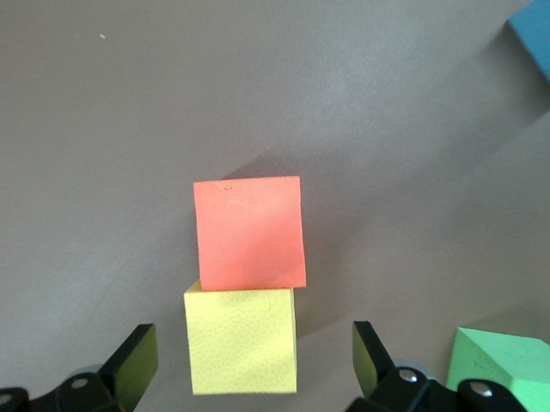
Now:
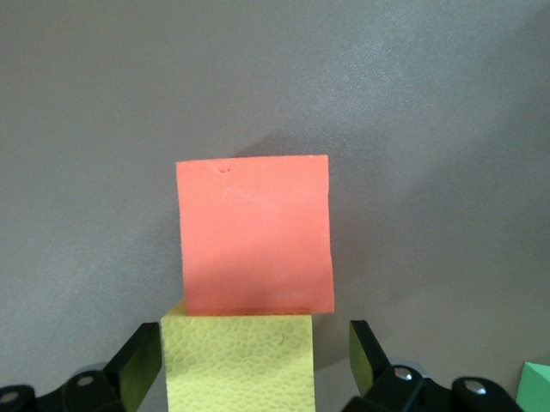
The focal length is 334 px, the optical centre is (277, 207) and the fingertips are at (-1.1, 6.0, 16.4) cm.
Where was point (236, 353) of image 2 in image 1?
[237, 317]
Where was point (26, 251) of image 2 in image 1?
[69, 249]
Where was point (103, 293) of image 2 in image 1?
[131, 281]
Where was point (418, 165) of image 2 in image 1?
[374, 178]
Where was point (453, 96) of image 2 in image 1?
[399, 125]
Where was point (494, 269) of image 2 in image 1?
[434, 257]
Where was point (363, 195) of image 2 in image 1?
[333, 201]
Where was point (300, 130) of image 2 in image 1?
[284, 152]
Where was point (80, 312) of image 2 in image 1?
[113, 296]
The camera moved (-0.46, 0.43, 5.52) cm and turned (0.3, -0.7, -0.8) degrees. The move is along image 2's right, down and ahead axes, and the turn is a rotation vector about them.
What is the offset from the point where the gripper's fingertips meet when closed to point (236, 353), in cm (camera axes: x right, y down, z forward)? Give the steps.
In image 1: (237, 317)
Lens distortion: small
With the camera's turn undone = (237, 317) rotated by (-0.3, 0.7, 0.8) degrees = (240, 318)
Shift in y = 318 − 353 = -35 px
Pixels from centre = 318 − 207 = 111 px
Depth = (focal length × move down − pixels from centre × move ahead) / shift = (334 × 0.43 − 111 × 5.52) / (-35) = (143.62 − 612.72) / (-35) = -469.1 / (-35) = 13.4 cm
Right of the camera = (x − centre x) × depth / focal length = (236 − 277) × 13.4 / 334 = -1.6 cm
Down from the camera = (y − centre y) × depth / focal length = (353 − 207) × 13.4 / 334 = 5.9 cm
Offset = (right, down, depth) − fingertips = (-1.6, 5.9, 13.4) − (-1.1, 6.0, 16.4) = (-0.5, -0.1, -3.0) cm
Is that point where the fingertips would close? maybe
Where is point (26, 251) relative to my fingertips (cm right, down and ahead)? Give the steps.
In image 1: (69, 249)
Lens distortion: small
With the camera's turn undone = (69, 249) rotated by (-0.3, 0.7, 0.8) degrees = (74, 248)
Shift in x = 74 − 26 = 48 px
Pixels from centre = 74 − 277 = -203 px
Depth = (focal length × move right − pixels from centre × move ahead) / shift = (334 × (-0.46) − (-203) × 5.52) / 48 = (-153.64 − (-1120.56)) / 48 = 966.92 / 48 = 20.1 cm
Right of the camera ≈ -15.3 cm
Down from the camera ≈ 2.7 cm
Offset = (right, down, depth) − fingertips = (-15.3, 2.7, 20.1) − (-1.1, 6.0, 16.4) = (-14.2, -3.3, 3.7) cm
Is that point where the fingertips would close? no
